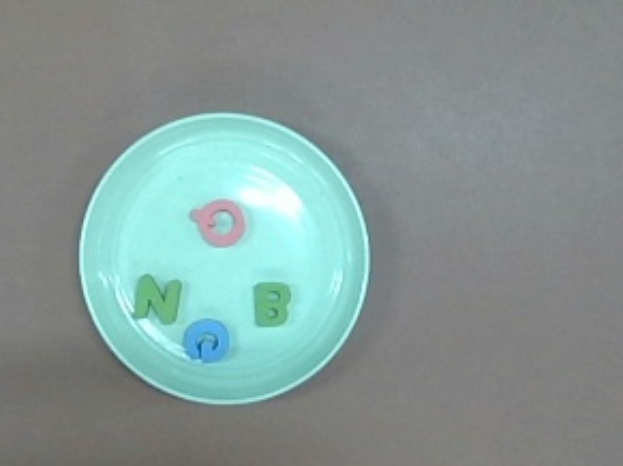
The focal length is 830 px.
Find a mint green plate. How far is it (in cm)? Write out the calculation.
Location: (317, 225)
Edges: (224, 114), (224, 405)
Apparent size = 405 - 114 = 291 px
Real size ≈ 19.9 cm
Depth = focal length · real size / apparent size = 830 · 19.9 / 291 = 56.8 cm
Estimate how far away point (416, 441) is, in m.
0.608
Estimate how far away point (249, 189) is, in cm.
57.9
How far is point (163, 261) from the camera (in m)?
0.589
